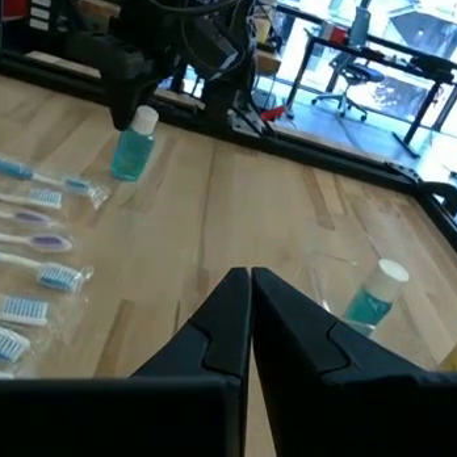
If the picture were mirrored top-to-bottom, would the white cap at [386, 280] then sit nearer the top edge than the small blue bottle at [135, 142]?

Yes

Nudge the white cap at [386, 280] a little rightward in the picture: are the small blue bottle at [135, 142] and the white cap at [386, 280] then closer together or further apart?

Further apart

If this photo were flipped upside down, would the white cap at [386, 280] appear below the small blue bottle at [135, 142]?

No

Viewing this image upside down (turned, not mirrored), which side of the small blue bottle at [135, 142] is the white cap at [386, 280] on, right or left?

Left

